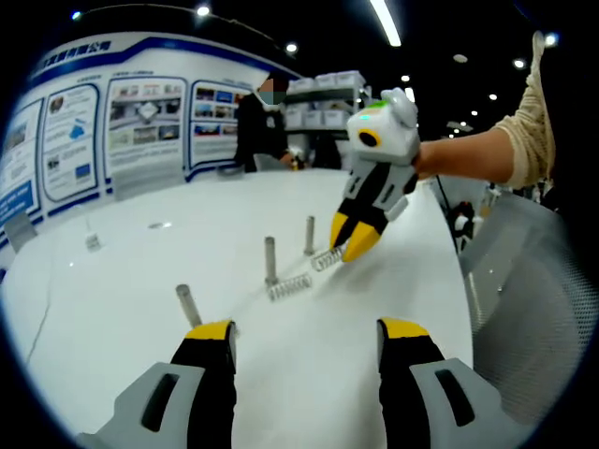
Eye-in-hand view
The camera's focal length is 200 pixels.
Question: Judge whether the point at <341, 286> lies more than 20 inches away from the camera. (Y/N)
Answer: N

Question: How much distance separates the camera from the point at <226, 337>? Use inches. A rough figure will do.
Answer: 3 inches

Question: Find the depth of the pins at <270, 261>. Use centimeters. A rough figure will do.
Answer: 22 centimeters

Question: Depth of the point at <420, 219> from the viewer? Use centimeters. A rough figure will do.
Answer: 49 centimeters

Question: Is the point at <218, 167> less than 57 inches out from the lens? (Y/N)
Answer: Y

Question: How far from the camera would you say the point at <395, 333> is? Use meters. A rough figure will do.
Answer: 0.08 meters

